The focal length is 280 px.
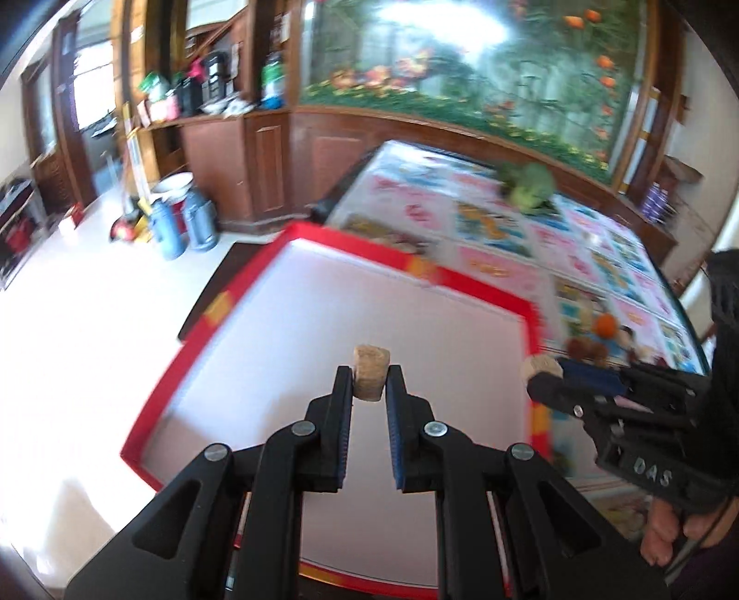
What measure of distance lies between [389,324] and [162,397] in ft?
0.608

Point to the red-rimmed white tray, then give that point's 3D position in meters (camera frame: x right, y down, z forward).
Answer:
[324,318], at (-0.034, 0.011, 0.230)

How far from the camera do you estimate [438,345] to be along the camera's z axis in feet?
0.753

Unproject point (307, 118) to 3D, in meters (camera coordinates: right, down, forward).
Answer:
(-0.285, -0.898, 1.141)

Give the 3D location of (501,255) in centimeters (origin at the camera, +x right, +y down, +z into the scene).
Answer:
(18.3, -6.6, 34.9)

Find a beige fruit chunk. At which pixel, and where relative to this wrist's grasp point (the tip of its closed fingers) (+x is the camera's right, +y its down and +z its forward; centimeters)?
(371, 373), offset (0.2, -0.7, -1.9)

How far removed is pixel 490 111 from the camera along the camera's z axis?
1.029 meters

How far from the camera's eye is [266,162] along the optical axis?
126.1 cm

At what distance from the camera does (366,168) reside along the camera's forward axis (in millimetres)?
469

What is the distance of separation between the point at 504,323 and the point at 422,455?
224mm

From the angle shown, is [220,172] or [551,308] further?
[220,172]

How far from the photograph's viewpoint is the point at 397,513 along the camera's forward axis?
0.447 feet

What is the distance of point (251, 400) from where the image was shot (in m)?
0.173

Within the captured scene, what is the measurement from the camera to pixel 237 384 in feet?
0.585

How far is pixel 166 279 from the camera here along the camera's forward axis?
4.078 ft

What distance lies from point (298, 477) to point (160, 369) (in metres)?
1.216

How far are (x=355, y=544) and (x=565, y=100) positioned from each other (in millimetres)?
1692

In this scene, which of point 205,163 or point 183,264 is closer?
point 205,163

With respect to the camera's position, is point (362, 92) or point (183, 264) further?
point (183, 264)
